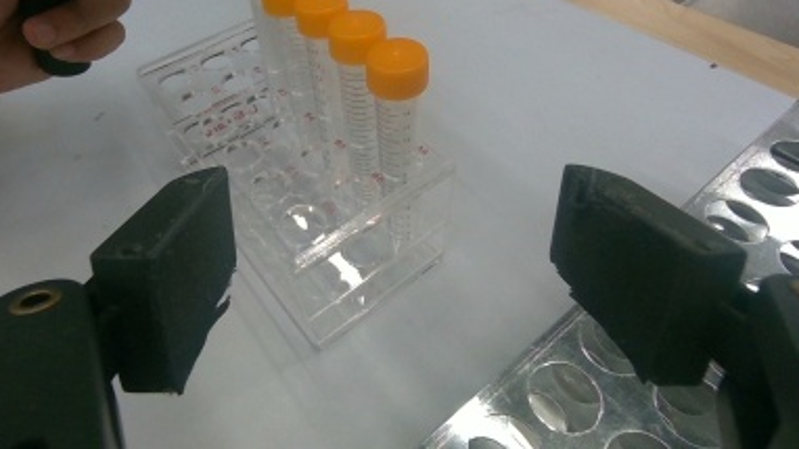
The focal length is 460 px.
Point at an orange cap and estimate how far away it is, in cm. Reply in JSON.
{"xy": [396, 61], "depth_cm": 14.5}
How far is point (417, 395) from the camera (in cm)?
19.6
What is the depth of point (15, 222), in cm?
26.8
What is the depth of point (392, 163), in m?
0.177
